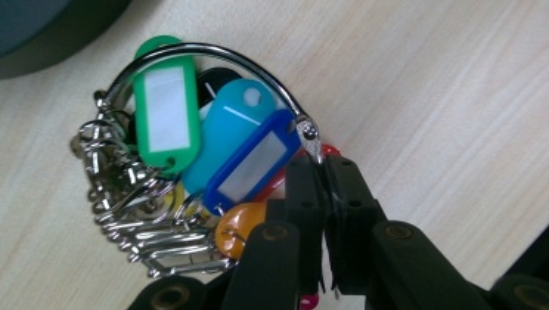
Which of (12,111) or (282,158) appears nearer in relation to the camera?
(282,158)

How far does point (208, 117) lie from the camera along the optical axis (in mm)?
104

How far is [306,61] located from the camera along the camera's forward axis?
122mm

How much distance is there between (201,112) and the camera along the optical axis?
10.8 cm

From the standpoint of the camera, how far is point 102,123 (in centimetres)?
9.9

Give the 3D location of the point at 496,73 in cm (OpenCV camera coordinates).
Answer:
(9.2, -3.4, 12.9)

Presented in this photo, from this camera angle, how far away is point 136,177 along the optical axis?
96mm

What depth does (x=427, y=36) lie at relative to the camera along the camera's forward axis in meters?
0.123

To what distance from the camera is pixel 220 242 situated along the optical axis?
0.092m

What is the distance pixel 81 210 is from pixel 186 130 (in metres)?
0.057

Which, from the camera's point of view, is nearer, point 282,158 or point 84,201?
point 282,158

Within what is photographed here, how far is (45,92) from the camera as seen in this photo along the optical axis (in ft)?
0.385

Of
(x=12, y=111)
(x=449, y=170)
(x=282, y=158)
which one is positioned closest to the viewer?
(x=282, y=158)

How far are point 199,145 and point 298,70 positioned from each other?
1.88 inches

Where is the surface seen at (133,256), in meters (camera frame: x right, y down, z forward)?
(-0.046, 0.033, 0.105)

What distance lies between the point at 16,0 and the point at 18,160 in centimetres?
6.3

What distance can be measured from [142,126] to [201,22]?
1.74 inches
